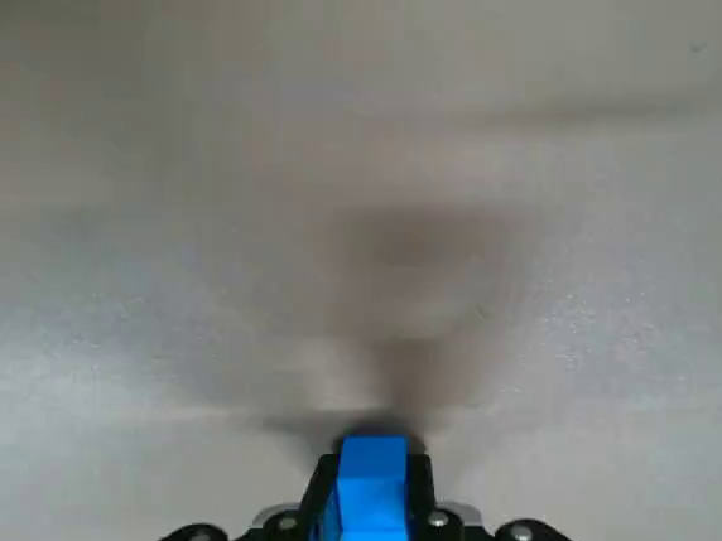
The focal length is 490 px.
[request] Fingertips: closer than 4 cm to the blue cube @ <374, 487>?
[reply] Yes.
